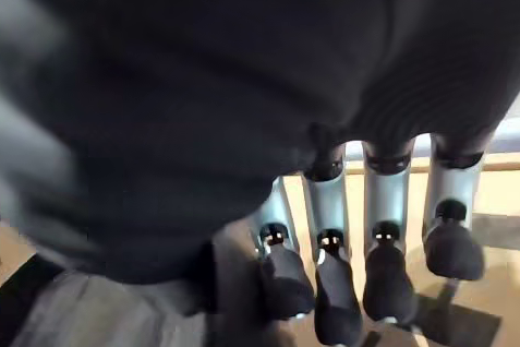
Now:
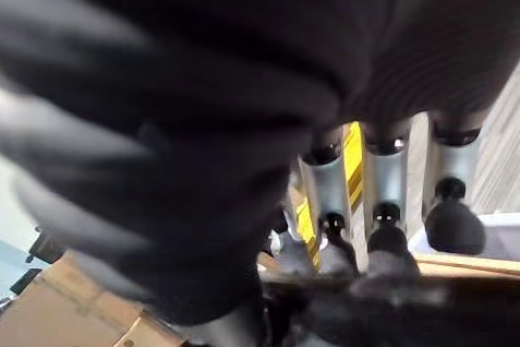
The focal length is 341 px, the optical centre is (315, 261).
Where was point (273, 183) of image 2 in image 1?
on the gripper
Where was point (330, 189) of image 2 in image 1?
moved
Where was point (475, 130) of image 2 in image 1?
on the gripper
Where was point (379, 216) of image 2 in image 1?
moved
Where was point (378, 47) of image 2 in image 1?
on the gripper
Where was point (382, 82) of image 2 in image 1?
on the gripper
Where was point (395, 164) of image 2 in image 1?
moved
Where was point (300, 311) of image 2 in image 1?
on the gripper
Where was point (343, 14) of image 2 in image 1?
on the gripper
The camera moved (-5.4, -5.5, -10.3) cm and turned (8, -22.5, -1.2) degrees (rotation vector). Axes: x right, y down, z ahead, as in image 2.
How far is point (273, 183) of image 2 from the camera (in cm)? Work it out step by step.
Same point in image 1: it moves with the camera, so can't triangulate
Estimated depth ≈ 6.9 cm
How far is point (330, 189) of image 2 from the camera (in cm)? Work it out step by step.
Same point in image 1: it moved, so can't triangulate
Estimated depth ≈ 13.7 cm
